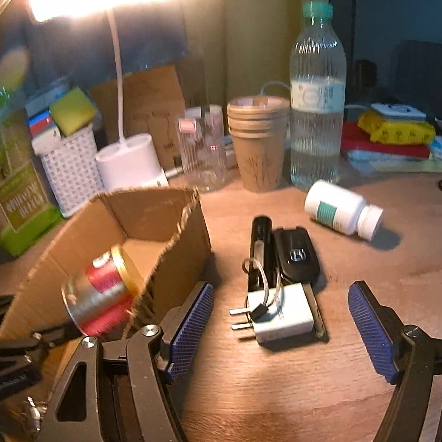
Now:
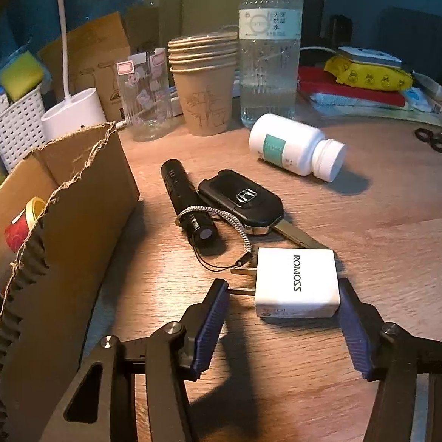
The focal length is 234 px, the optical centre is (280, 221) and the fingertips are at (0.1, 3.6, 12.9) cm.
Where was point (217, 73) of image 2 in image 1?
[273, 139]
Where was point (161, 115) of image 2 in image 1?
[219, 170]
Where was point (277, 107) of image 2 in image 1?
[322, 167]
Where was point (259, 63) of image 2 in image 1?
[310, 131]
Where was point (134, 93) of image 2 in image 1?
[194, 149]
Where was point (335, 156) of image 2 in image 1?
[376, 220]
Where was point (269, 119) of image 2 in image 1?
[322, 186]
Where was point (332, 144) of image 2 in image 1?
[373, 210]
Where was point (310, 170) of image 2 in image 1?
[355, 231]
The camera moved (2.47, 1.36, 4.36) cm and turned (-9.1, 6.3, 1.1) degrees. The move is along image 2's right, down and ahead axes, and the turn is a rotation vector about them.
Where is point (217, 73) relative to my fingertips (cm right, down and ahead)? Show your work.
Same point in image 1: (273, 139)
Lens distortion: too large to triangulate
Depth ≈ 18.6 cm
Right of the camera ≈ -6.1 cm
Down from the camera ≈ -14.3 cm
Offset = (right, down, depth) - fingertips = (-6.1, -14.3, 18.6) - (0.1, 3.6, 12.9) = (-6.2, -17.9, 5.7) cm
Would closing now pinch that exact spot? no
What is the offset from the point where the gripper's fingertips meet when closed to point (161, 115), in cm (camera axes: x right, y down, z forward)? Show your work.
Same point in image 1: (219, 170)
Lens distortion: too large to triangulate
Depth ≈ 22.4 cm
Right of the camera ≈ -13.7 cm
Down from the camera ≈ -12.3 cm
Offset = (right, down, depth) - fingertips = (-13.7, -12.3, 22.4) - (0.1, 3.6, 12.9) = (-13.8, -15.9, 9.5) cm
Would closing now pinch that exact spot? no
